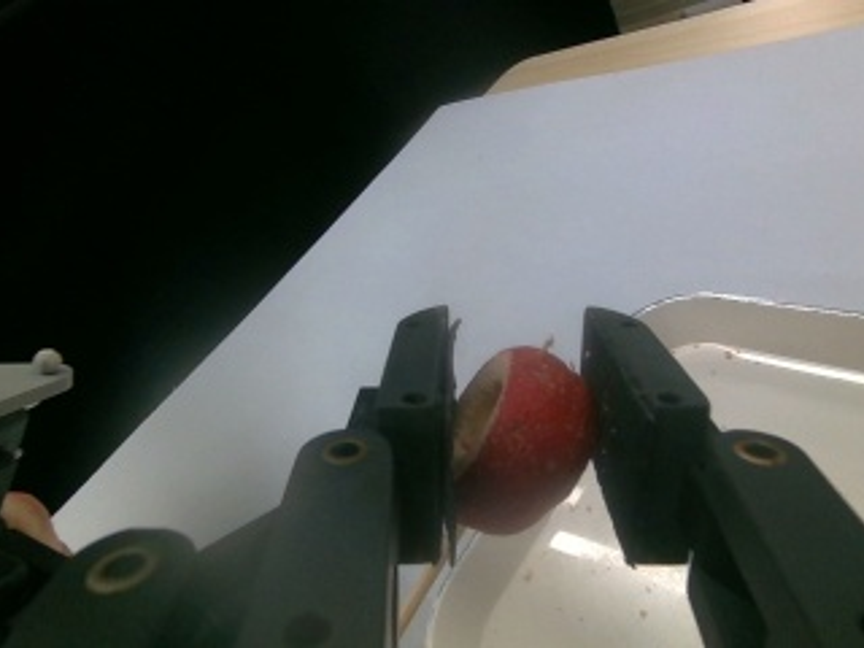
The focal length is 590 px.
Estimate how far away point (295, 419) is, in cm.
31.6
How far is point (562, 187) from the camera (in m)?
0.328
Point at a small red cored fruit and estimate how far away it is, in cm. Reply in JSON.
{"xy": [522, 430], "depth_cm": 8.6}
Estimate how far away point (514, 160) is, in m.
0.385
